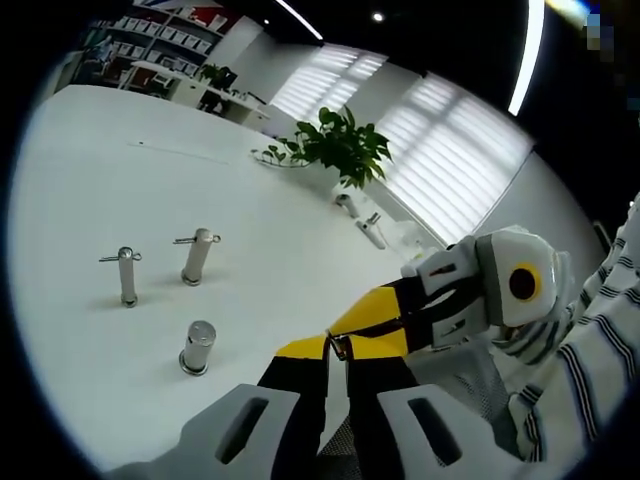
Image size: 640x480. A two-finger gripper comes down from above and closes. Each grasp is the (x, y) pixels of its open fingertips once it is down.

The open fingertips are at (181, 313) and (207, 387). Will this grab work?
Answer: Yes

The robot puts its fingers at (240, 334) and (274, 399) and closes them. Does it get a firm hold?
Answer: No

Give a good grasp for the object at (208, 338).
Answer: [[172, 336], [221, 361]]

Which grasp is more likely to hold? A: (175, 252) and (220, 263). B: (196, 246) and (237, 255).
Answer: A

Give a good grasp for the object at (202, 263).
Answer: [[176, 254], [221, 260]]

